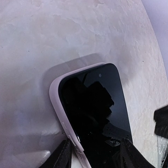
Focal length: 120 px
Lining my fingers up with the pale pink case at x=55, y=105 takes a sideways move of 0.030 m to the left.
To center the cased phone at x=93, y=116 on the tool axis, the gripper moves 0.001 m to the left and 0.008 m up.
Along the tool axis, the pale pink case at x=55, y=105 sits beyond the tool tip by 0.011 m.
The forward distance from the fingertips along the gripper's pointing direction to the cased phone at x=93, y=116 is 0.029 m.
